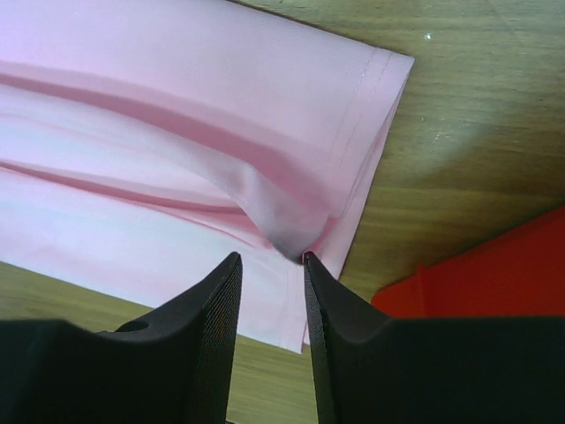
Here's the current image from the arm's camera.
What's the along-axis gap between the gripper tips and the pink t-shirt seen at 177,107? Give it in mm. 83 mm
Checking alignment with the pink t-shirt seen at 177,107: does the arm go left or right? left
